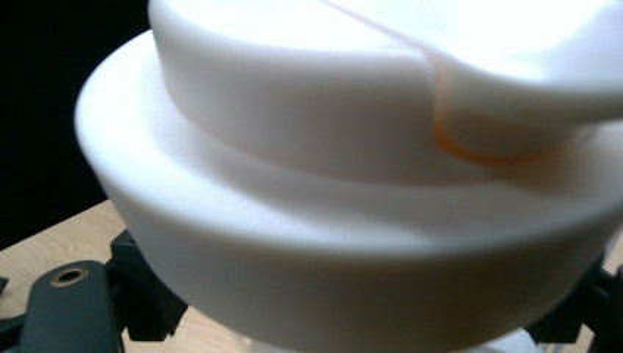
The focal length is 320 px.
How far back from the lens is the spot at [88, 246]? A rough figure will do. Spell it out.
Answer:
Four hundred twenty-six millimetres
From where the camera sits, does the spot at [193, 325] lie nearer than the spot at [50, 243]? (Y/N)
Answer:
Y
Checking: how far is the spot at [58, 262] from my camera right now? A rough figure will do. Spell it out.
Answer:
Four hundred two millimetres
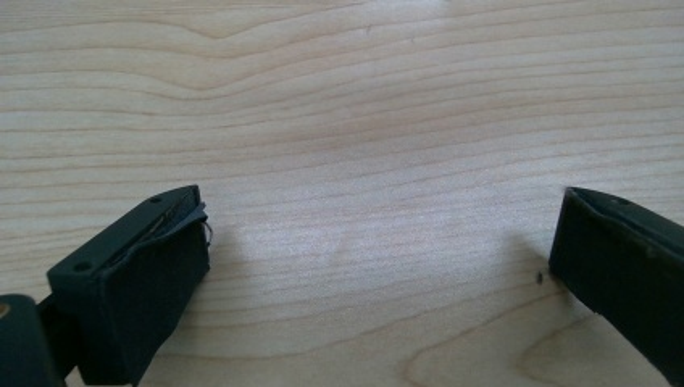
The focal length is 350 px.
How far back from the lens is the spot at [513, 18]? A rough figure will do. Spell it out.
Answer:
One hundred thirty-eight millimetres
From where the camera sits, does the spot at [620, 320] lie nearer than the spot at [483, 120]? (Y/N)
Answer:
Y
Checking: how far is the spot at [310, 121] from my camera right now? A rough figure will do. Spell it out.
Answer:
One hundred twenty-one millimetres
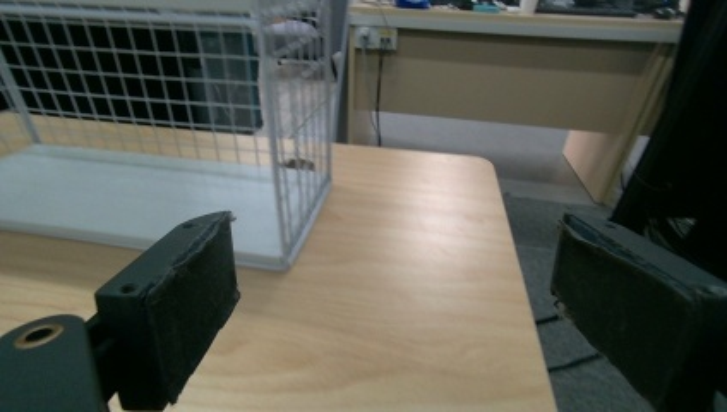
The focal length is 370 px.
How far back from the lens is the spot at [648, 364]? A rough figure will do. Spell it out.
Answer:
Sixty-eight millimetres
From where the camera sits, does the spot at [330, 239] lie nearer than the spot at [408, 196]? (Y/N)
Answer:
Y
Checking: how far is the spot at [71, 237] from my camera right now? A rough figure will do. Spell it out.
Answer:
Three hundred forty-two millimetres
